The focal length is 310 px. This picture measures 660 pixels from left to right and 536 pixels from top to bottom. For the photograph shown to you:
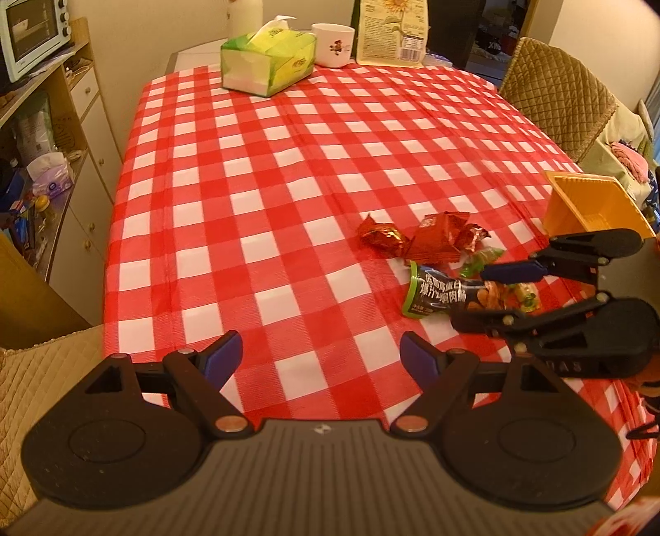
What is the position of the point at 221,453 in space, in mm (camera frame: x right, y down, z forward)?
(-20, 38, 50)

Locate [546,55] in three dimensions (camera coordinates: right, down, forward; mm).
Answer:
(788, -720, 675)

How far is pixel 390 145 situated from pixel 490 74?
144.43 inches

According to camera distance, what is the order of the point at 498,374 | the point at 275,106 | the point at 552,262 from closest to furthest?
the point at 498,374 < the point at 552,262 < the point at 275,106

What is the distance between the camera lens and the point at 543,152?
0.447m

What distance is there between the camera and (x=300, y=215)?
0.902ft

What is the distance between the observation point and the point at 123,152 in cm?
118.0

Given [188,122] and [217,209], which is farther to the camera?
[188,122]

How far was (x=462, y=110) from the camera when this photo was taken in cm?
48.7

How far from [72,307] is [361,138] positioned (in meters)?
0.818

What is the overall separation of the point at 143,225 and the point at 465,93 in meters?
0.657

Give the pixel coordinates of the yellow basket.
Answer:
[586,207]

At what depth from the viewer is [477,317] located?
0.192 metres

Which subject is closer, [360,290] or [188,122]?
[360,290]

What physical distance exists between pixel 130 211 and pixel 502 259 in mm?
376

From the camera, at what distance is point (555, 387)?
0.063m

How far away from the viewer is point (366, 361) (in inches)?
7.97

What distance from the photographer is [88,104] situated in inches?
31.12
